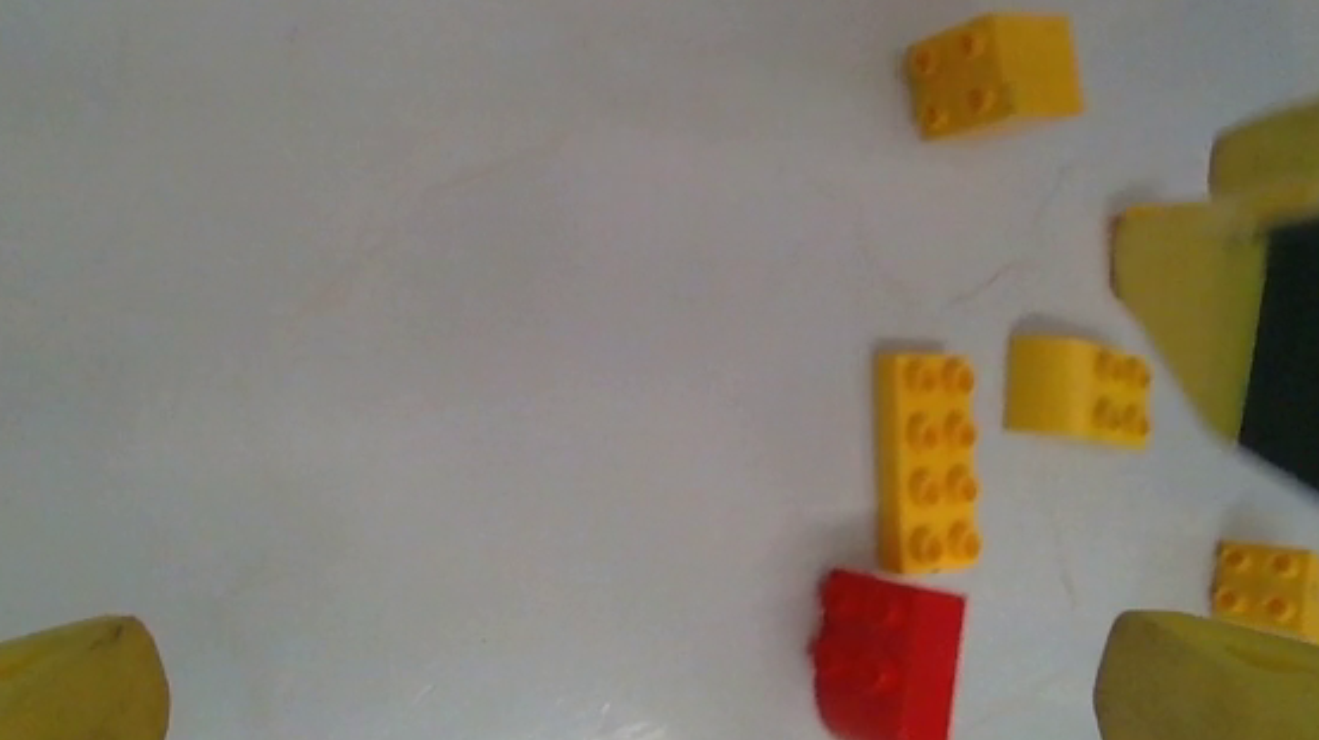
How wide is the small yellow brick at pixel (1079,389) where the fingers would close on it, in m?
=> 0.032
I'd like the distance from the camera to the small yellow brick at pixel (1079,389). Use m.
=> 0.298
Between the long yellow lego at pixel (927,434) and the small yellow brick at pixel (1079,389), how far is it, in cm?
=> 6.4
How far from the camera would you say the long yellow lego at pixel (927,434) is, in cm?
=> 27.2
